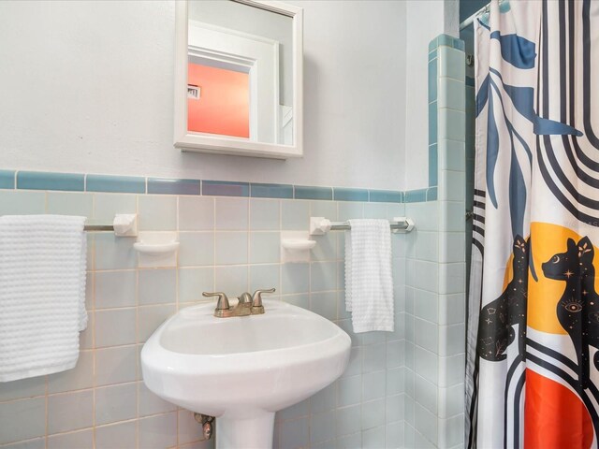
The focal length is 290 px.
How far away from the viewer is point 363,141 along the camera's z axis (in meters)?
1.11

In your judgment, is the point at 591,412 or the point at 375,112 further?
the point at 375,112

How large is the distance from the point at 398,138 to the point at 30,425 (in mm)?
1468

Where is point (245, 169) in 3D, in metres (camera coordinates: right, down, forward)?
(-0.18, -0.18, 0.95)

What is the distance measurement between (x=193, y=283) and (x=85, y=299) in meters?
0.28

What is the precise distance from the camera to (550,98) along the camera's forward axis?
807 millimetres

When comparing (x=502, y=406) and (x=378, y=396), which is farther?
(x=378, y=396)

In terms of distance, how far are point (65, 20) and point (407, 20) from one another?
1196 millimetres

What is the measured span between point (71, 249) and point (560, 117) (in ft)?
4.42

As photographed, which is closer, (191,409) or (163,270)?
(191,409)

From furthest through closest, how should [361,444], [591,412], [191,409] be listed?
[361,444], [591,412], [191,409]

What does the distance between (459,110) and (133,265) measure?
1192mm

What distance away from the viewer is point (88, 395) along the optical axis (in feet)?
2.60

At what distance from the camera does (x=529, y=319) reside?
85 cm

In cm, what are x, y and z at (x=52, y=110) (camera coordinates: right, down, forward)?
(-67, -31, 78)

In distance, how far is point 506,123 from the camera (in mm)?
940

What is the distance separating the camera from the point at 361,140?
1.11m

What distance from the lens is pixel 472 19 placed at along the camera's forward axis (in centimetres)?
102

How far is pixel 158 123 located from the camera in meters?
0.86

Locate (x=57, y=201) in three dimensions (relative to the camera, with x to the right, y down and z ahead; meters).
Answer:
(-0.65, -0.06, 0.77)

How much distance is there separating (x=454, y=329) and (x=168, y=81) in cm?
125

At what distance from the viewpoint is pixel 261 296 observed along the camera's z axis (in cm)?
97

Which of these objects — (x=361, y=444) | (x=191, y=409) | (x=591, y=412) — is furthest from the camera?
(x=361, y=444)
